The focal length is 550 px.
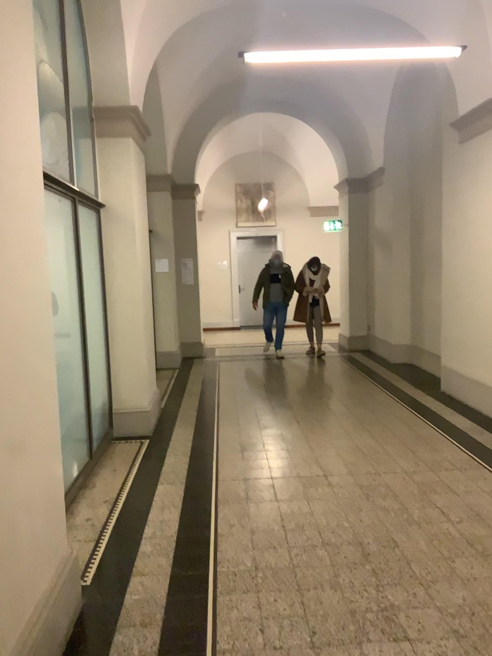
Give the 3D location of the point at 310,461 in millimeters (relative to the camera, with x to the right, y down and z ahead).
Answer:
(514, 1108, 4309)

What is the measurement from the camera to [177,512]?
11.5 feet

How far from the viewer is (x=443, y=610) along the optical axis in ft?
8.05

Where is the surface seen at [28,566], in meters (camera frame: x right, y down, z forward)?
(-0.79, 0.90, 2.00)

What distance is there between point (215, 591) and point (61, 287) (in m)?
2.23

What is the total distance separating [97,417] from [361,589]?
294 cm

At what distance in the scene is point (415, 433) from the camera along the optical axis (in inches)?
191

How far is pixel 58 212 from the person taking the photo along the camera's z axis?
12.4 ft

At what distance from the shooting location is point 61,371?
3.84 meters

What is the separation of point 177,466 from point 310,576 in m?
1.77

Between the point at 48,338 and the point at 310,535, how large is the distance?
1.94 m

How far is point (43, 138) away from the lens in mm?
3779

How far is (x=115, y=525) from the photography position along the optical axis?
11.0 feet

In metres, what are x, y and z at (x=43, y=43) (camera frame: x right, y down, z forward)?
(-1.32, -1.82, 3.59)

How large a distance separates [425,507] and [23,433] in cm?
256

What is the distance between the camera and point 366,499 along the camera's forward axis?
361cm

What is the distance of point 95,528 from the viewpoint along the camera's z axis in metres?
3.32
